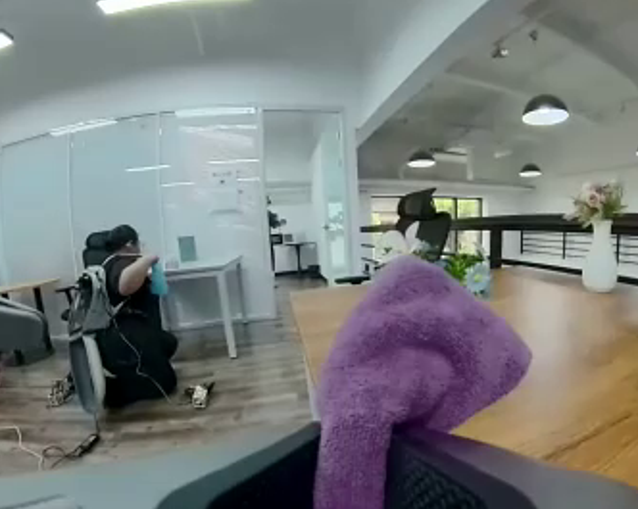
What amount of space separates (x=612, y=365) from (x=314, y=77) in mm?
3743

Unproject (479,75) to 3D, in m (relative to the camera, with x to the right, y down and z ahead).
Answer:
(2.427, -2.887, 3.809)

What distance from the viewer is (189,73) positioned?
118.29 inches

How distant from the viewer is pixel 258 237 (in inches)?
126.08

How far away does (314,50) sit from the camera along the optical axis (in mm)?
3174

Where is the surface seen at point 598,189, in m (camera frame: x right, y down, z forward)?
(0.733, -0.195, 0.564)

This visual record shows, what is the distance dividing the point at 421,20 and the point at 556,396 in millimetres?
2519

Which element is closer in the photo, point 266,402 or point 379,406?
point 379,406

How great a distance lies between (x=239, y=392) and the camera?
1.688 meters

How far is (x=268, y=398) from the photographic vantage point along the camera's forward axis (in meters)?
1.596

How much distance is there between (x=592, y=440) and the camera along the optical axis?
15.9 cm

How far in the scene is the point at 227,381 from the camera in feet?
6.065

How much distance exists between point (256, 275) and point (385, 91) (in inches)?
90.66

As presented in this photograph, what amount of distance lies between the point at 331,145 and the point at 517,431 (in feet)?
12.090

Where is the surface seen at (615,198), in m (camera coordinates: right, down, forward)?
(0.765, -0.168, 0.530)

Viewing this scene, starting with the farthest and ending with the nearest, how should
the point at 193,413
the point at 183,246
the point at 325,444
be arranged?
the point at 183,246 > the point at 193,413 > the point at 325,444

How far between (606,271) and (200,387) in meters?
1.961

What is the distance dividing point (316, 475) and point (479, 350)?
2.88 inches

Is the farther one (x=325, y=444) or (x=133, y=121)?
(x=133, y=121)

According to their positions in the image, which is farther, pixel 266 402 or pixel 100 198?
pixel 100 198

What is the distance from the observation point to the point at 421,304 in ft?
0.324

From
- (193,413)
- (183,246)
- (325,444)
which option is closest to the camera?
(325,444)

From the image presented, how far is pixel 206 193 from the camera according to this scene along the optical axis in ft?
10.170
